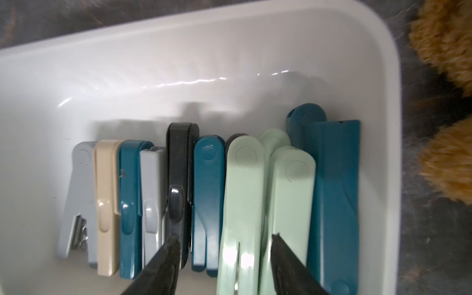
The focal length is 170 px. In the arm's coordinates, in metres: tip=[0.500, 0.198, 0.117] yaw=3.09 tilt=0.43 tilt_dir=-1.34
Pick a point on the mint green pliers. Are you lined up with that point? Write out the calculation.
Mint green pliers: pixel (242, 191)
Where the gripper would land: (235, 209)
Gap right in the image ≈ 0.006 m
Gap up in the image ≈ 0.014 m
Image right, in the arm's axes = (cos(yaw), sin(yaw)) = (cos(3.09), sin(3.09)) = (-0.999, 0.052)
Image up, in the arm's axes = (-sin(yaw), cos(yaw)) = (-0.052, -0.999)
Move = gap right × image right + gap up × image up = 0.006 × (-0.999, 0.052) + 0.014 × (-0.052, -0.999) = (-0.007, -0.014) m
Target = tip + move = (0.500, 0.198) + (-0.007, -0.014) = (0.493, 0.184) m
Distance to move = √((-0.007)² + (-0.014)²) = 0.016 m
Lined up (within 0.02 m)? 0.016 < 0.02, so yes
